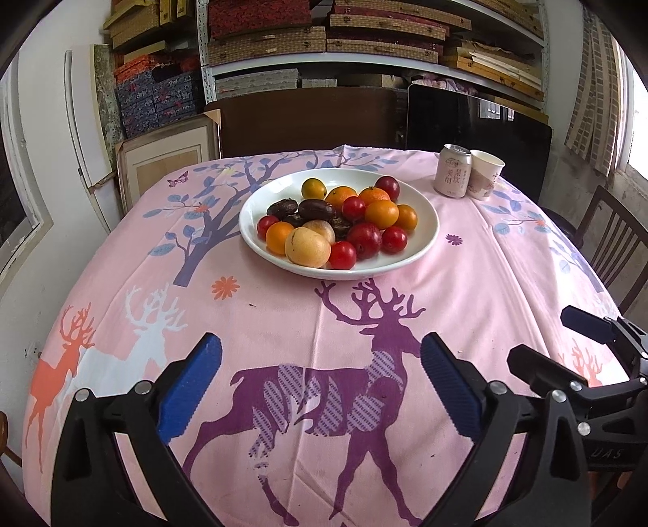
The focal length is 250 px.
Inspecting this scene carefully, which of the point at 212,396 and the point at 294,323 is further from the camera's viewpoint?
the point at 294,323

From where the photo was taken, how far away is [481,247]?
0.973ft

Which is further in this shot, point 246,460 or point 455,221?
point 455,221

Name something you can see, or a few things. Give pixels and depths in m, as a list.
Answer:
- pink deer-patterned tablecloth (465, 283): 0.251 m

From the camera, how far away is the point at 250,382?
7.16 inches

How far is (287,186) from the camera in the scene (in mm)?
378

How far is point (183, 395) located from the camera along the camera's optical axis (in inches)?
2.82

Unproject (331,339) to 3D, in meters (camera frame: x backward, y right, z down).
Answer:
(-0.211, 0.009, 0.063)

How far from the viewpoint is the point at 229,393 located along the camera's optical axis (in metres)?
0.174

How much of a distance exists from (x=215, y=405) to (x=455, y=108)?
49.95 inches

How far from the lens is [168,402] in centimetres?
6.1

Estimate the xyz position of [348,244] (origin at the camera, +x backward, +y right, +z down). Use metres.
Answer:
(-0.248, 0.028, -0.022)

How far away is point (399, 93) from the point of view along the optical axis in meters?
0.896

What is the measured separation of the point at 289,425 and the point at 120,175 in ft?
4.791

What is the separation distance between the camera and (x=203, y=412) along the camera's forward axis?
159 mm

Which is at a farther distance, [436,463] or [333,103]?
[333,103]

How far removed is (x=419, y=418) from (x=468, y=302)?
0.452 feet

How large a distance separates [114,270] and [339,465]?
1.212 feet
